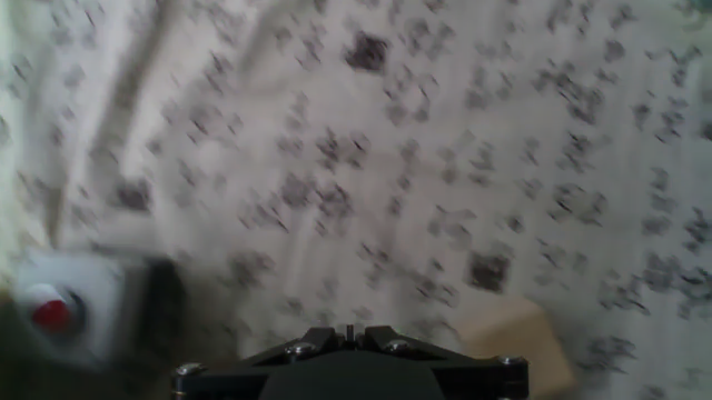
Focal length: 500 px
depth from camera for the surface at (247, 320)
Measure in mm. Tell me briefly.
Maybe 384 mm.
depth from camera for the surface at (345, 281)
Measure in mm. Tell me briefly.
Maybe 386 mm.
depth from camera for the surface at (652, 376)
Measure in mm. Tell me briefly.
Maybe 379 mm.
depth from camera for the surface at (118, 141)
Measure in mm. Tell me briefly.
Maybe 393 mm.
depth from camera for the surface at (673, 337)
Measure in mm. Tell me briefly.
Maybe 382 mm.
depth from camera for the surface at (560, 209)
Measure in mm. Tell me briefly.
Maybe 389 mm.
